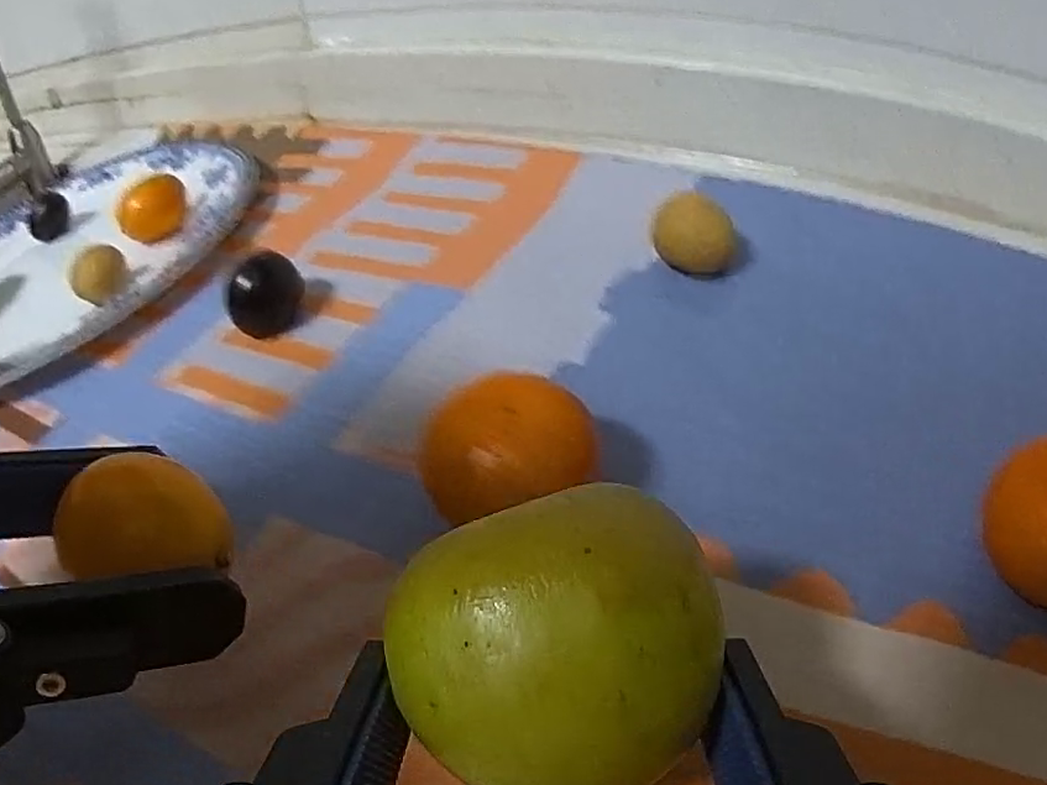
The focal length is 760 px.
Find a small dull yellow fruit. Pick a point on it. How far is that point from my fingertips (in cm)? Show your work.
Where the fingertips would meet: at (561, 662), depth ≈ 12.9 cm
Small dull yellow fruit: at (690, 229), depth ≈ 23.9 cm
Ahead = object depth - fingertip depth = 23.9 - 12.9 = 11.0 cm
Right of the fingertips ≈ 4.3 cm
Down from the fingertips ≈ -10.9 cm
Straight-line distance = √(ahead² + right² + down²) = √(11.0² + 4.3² + (-10.9)²) = 16.1 cm
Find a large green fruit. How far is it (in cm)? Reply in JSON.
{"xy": [553, 637], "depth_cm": 8.9}
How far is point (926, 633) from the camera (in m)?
0.152
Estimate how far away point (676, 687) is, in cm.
9.2
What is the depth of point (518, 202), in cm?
29.5
